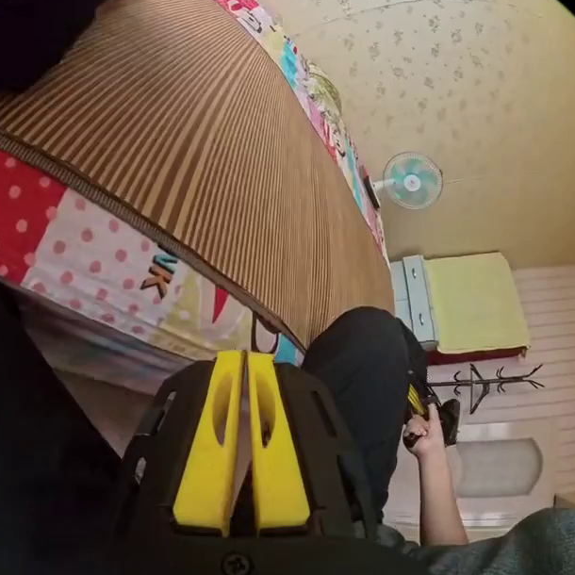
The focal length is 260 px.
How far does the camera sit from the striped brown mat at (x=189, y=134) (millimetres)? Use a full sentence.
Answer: The depth of the striped brown mat at (x=189, y=134) is 277 millimetres.
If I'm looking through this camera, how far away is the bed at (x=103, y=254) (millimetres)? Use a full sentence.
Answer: Looking through the camera, the bed at (x=103, y=254) is about 168 millimetres away.
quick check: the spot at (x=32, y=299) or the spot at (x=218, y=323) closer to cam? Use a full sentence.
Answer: Between the spot at (x=32, y=299) and the spot at (x=218, y=323), the one closer to the camera is the spot at (x=32, y=299).
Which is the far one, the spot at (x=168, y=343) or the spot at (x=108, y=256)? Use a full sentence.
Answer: Out of the spot at (x=168, y=343) and the spot at (x=108, y=256), the one further from the camera is the spot at (x=168, y=343).
